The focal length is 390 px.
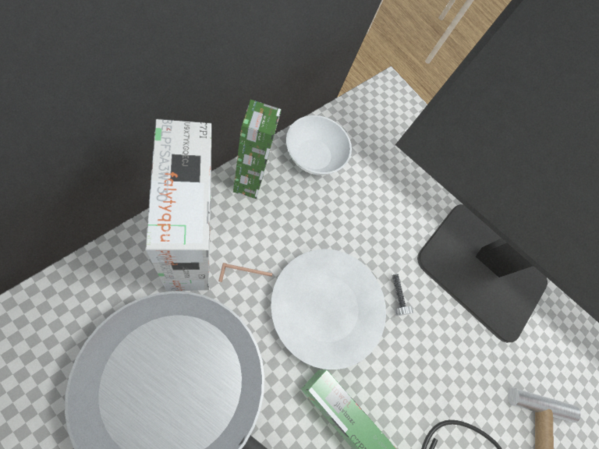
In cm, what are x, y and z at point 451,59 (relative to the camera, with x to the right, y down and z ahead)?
(86.4, -93.5, 220.2)

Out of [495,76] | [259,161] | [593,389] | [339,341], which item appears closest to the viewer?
[495,76]

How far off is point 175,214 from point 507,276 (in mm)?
594

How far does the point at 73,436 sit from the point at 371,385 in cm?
39.8

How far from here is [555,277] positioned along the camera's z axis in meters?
0.592

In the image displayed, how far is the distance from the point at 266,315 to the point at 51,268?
31.4 centimetres

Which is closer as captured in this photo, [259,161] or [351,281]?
[259,161]

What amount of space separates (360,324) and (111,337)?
361 mm

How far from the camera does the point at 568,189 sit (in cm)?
48.3

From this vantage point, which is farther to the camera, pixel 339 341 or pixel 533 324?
pixel 533 324

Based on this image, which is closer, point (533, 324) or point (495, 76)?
point (495, 76)

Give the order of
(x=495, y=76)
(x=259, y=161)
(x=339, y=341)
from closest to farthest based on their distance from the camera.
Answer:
(x=495, y=76) < (x=259, y=161) < (x=339, y=341)

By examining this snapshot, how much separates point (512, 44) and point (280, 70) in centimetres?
42.8

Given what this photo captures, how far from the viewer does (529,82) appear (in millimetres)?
429

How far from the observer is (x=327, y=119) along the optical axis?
27.66 inches

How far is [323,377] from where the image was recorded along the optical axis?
53.5cm

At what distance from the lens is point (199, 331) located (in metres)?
0.561

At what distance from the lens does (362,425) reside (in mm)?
524

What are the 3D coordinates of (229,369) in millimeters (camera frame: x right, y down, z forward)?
(-99, 207, 551)

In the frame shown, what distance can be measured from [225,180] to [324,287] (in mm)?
244

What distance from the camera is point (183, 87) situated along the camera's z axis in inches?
23.14

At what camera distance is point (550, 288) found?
72.2cm

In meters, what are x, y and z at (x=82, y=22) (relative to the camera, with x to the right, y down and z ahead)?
(-0.222, -0.206, 0.397)
